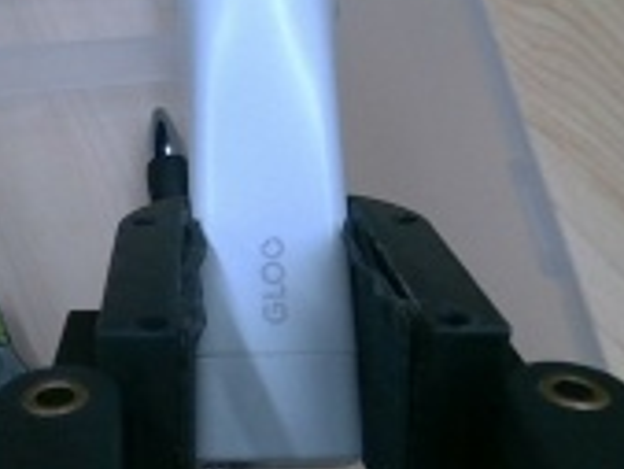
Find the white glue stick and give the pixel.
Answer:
(260, 97)

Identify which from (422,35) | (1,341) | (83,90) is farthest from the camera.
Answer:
(422,35)

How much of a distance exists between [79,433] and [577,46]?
219mm

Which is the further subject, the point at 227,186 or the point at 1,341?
the point at 1,341

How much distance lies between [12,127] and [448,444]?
16.5cm

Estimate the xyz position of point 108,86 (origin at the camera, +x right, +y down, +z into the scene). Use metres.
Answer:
(-0.056, -0.041, 0.215)

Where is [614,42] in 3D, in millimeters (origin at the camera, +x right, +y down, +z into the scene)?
(88, -57, 249)

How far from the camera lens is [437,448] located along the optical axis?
0.250 feet

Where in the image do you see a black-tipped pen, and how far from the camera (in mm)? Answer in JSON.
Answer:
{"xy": [160, 153], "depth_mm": 201}

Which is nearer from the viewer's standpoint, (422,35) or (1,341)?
(1,341)

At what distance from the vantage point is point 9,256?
7.50 inches

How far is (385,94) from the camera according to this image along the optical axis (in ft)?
0.748

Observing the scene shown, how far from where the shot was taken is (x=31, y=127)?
0.206 meters

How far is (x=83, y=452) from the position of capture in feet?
0.198

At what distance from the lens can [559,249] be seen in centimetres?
21.7

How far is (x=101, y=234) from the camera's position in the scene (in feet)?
0.646

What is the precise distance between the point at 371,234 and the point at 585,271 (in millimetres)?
140

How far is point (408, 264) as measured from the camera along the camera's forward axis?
0.277 ft
